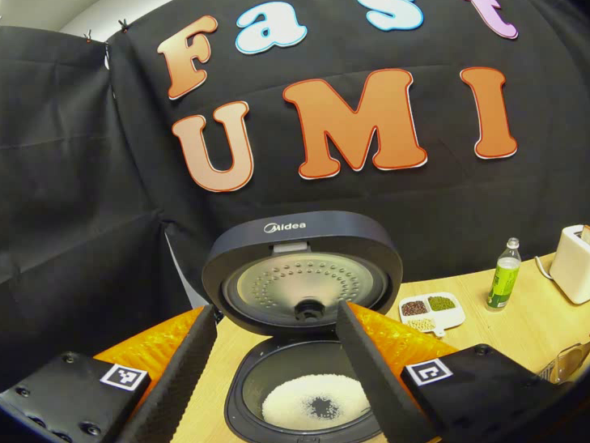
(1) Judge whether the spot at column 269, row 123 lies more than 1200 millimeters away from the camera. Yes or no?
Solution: No.
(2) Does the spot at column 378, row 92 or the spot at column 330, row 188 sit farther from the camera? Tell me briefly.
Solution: The spot at column 330, row 188 lies farther out.
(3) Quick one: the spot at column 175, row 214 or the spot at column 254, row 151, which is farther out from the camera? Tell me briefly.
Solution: The spot at column 175, row 214 lies farther out.
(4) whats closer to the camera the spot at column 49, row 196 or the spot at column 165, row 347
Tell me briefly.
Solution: Closer: the spot at column 165, row 347
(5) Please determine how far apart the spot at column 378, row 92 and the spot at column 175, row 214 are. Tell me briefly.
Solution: It's about 904 millimeters.
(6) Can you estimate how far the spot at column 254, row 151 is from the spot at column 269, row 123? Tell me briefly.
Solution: About 108 millimeters, straight-line.
